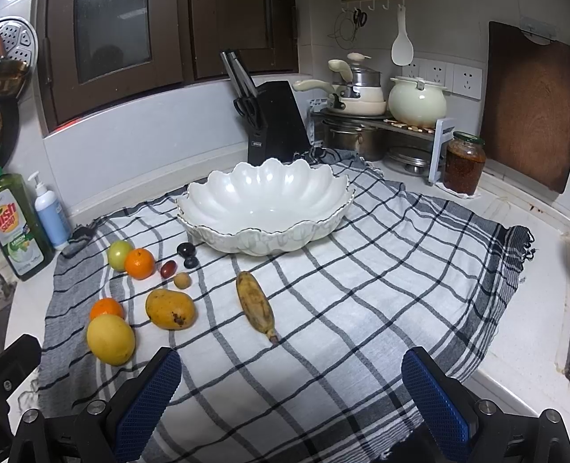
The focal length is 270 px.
1. What is the direct line distance between the empty white bowl at <264, 206> and the checked cloth at <331, 363>? Use a full sentence.
The distance of the empty white bowl at <264, 206> from the checked cloth at <331, 363> is about 33.2 centimetres.
2. As seen in the photo, which lies farther from the camera: the checked cloth at <331, 363> or the empty white bowl at <264, 206>? Use a full sentence.
Checking the checked cloth at <331, 363> against the empty white bowl at <264, 206>, the farther from the camera turns out to be the empty white bowl.
3. Say the depth of the point at <241, 324>. Use a full sentence.
The camera's distance to the point at <241, 324> comes out to 29.2 centimetres.
4. Let me know the depth of the point at <436, 383>. Use a full sentence.
Seen from the camera, the point at <436, 383> lies at a depth of 6.9 centimetres.
5. What's the length of the vector from the point at <436, 383> to the point at <489, 272>? Use a full sentence.
A string stretched from the point at <436, 383> to the point at <489, 272> would measure 37.4 centimetres.
